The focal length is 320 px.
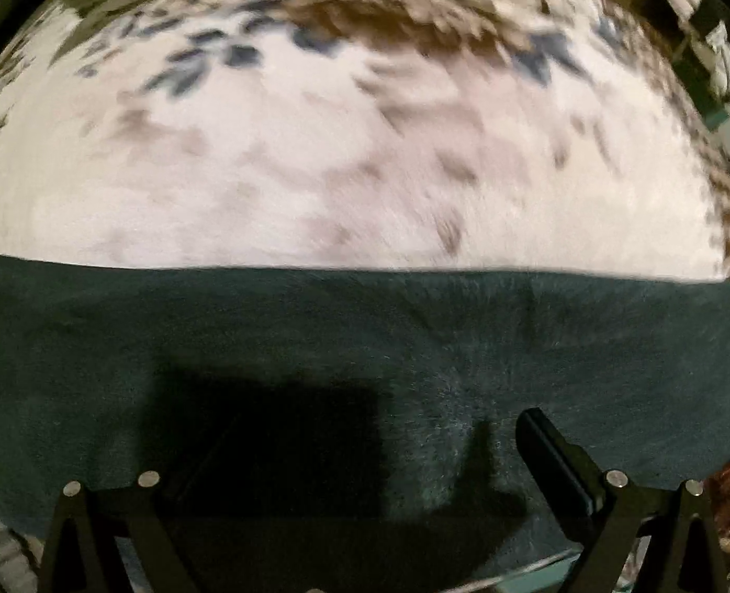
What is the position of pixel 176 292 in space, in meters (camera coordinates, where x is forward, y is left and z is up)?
(0.103, 0.069, 0.002)

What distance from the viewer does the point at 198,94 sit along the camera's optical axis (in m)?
0.088

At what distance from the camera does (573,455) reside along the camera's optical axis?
0.071m

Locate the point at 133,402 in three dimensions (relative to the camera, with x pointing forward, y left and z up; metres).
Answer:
(0.095, 0.090, -0.039)

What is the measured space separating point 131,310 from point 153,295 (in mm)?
13

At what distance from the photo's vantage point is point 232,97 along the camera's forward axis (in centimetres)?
8.9

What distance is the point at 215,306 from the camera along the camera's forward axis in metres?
0.104

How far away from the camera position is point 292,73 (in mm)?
91

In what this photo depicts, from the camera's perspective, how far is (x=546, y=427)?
0.086 meters

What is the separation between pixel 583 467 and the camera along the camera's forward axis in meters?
0.065

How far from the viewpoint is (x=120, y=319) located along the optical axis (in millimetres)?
99

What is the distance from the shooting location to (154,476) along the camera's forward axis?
62mm

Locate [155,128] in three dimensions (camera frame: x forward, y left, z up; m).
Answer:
(0.088, 0.078, 0.063)
